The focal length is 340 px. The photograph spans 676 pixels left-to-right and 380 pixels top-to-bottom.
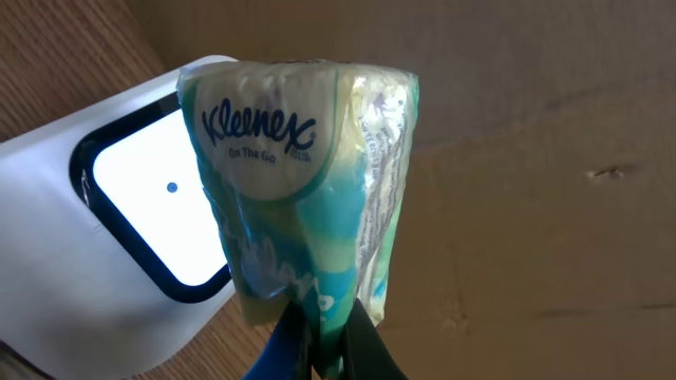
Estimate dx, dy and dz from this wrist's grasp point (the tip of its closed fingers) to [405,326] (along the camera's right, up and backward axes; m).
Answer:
(0.057, -0.078, -0.184)

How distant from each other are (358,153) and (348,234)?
0.68 inches

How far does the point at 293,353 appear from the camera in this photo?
0.064 metres

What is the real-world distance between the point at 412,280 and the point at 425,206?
6.5cm

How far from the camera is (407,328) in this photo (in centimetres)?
27.9

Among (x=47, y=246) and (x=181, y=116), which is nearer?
(x=47, y=246)

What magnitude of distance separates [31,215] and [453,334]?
0.266 m

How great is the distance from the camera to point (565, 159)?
17.9 centimetres

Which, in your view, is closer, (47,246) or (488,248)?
(47,246)

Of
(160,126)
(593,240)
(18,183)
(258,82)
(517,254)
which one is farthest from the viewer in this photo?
(517,254)

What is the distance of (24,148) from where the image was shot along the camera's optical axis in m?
0.100

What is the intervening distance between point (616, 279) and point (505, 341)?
8.7 centimetres

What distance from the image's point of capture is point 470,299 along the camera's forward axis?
24.3cm

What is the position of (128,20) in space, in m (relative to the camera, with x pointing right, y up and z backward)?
(-0.132, 0.107, -0.216)

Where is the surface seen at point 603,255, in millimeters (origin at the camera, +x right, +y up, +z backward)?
(155, -39, -196)

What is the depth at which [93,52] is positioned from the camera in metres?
0.192

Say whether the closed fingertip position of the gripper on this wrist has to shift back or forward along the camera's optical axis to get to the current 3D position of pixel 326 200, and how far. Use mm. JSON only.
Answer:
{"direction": "back", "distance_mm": 27}

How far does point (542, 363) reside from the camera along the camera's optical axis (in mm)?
247

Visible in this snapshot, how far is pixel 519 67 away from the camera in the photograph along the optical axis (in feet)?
0.551

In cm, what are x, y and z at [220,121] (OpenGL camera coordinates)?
(-2.5, 1.4, -7.4)

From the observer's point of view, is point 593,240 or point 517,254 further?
point 517,254

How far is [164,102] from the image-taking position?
12.8 centimetres

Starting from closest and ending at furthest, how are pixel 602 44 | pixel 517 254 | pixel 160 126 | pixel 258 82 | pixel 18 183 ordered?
pixel 258 82 < pixel 18 183 < pixel 160 126 < pixel 602 44 < pixel 517 254

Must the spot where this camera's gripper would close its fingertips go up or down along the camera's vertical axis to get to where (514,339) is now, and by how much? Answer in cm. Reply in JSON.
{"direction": "down", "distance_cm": 7.4}

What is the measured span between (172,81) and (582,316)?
0.268 meters

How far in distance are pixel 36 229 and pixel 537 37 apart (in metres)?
0.212

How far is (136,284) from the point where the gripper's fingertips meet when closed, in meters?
0.073
